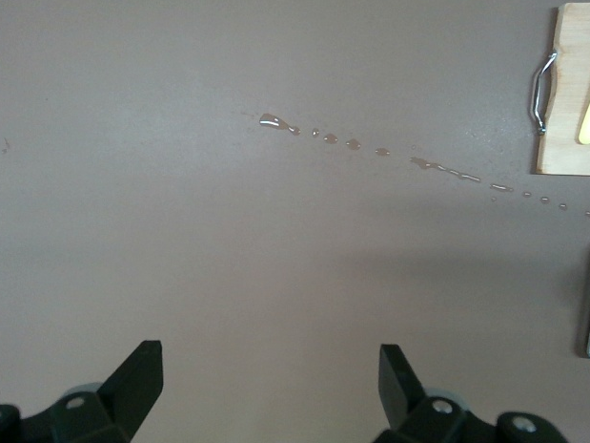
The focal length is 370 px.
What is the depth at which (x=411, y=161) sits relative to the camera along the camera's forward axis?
0.58 metres

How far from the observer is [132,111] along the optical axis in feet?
1.93

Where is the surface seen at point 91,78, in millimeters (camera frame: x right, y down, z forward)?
(-325, -227, 585)

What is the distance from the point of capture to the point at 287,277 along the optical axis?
620mm

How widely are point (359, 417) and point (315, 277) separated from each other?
272 millimetres

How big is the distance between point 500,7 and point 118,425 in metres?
0.67

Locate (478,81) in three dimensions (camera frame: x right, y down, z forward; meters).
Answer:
(0.277, -0.211, 0.557)

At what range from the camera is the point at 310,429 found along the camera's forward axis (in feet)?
2.17

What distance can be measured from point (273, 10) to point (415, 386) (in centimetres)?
57.8

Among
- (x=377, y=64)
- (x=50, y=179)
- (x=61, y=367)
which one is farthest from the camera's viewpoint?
(x=61, y=367)

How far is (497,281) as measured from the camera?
60.3 centimetres

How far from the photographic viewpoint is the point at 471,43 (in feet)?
1.80

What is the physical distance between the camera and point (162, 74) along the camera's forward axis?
0.58 m

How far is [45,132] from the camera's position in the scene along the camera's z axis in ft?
1.97

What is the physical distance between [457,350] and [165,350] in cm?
50.8

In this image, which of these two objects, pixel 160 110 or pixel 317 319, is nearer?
pixel 160 110

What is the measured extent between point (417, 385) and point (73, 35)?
0.69 metres

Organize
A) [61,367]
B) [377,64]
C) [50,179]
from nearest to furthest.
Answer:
[377,64], [50,179], [61,367]

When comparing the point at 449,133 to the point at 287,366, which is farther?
the point at 287,366

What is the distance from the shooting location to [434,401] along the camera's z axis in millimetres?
124

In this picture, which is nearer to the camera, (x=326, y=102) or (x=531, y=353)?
(x=326, y=102)

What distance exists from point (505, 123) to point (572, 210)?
17.6cm

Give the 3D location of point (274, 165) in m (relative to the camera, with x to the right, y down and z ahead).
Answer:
(-0.034, -0.089, 0.592)
